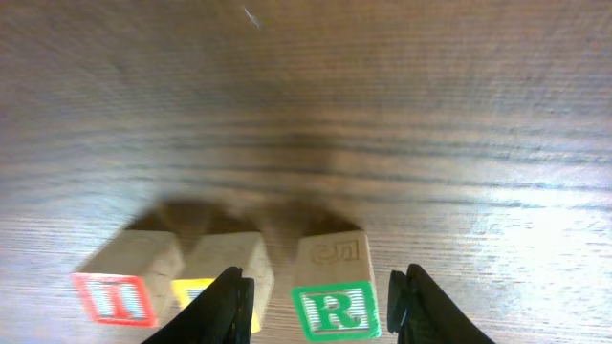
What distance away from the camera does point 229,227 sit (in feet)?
0.47

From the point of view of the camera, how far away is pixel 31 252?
6.51 inches

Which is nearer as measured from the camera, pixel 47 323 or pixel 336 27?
pixel 336 27

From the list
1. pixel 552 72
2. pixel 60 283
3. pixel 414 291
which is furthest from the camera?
pixel 60 283

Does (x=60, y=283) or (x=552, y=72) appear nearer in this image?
(x=552, y=72)

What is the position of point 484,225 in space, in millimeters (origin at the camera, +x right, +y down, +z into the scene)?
(75, 22, 127)

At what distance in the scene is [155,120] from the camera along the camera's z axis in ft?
0.41

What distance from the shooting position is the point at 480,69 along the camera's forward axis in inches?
4.08

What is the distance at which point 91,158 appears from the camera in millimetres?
136

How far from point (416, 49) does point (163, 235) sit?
0.436 feet

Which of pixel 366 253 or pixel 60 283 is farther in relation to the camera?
pixel 60 283

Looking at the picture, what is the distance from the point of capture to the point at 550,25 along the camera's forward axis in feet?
0.32

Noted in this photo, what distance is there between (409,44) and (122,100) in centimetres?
11.0

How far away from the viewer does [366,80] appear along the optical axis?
0.358 feet

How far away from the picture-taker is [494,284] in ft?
0.46

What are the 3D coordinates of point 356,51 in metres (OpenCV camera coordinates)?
(0.018, -0.041, 0.106)

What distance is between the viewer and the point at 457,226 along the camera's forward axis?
0.423 ft

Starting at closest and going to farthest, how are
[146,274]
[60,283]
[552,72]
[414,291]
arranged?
1. [414,291]
2. [552,72]
3. [146,274]
4. [60,283]

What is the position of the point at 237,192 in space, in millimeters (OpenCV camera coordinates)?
(-28, 9, 134)

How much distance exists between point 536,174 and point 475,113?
0.04m

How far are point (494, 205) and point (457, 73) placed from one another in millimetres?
56

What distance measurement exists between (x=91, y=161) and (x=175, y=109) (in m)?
0.05

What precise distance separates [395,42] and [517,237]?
0.311ft
